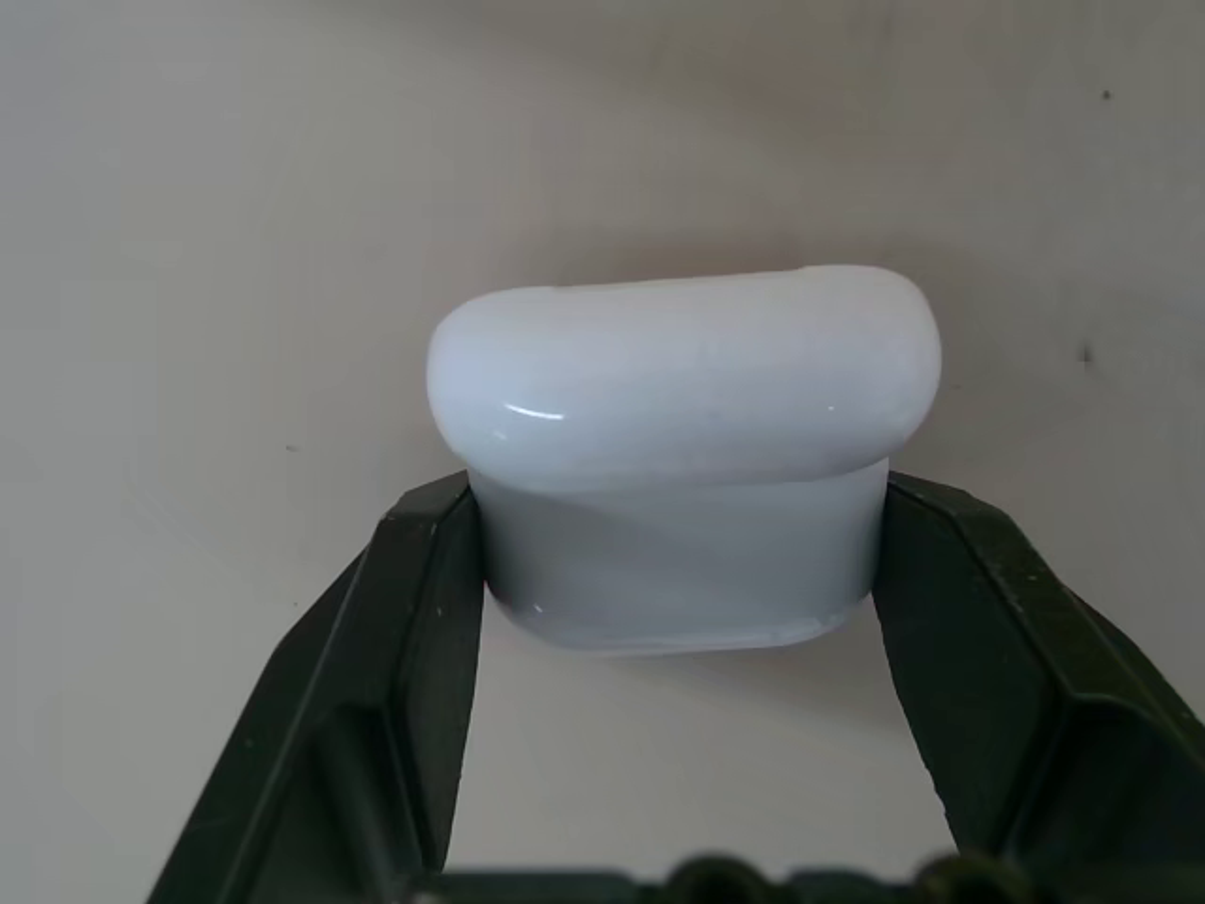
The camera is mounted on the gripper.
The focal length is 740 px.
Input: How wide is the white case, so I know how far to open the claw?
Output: 47 mm
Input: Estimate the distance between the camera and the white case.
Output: Around 75 mm.
